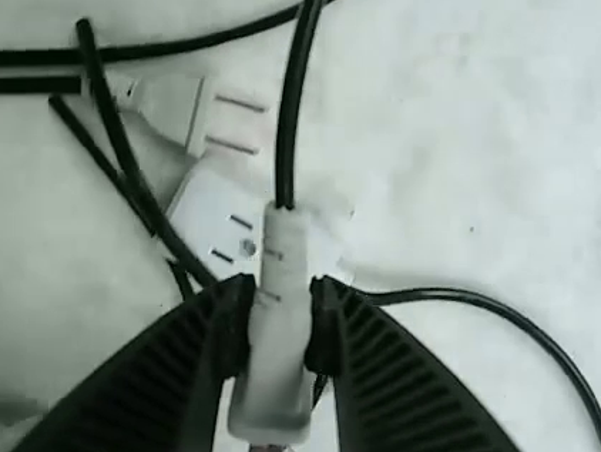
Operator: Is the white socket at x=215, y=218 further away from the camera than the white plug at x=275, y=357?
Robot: Yes.
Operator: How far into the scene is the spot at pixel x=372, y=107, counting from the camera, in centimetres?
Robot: 18.4cm.
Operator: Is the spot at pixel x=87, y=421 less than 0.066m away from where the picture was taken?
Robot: No.
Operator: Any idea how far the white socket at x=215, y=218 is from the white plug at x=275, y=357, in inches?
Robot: I get 2.3in.
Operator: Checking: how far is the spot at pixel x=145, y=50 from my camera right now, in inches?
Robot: 7.0in, roughly.
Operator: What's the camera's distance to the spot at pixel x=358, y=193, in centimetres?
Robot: I'd say 19.2cm.
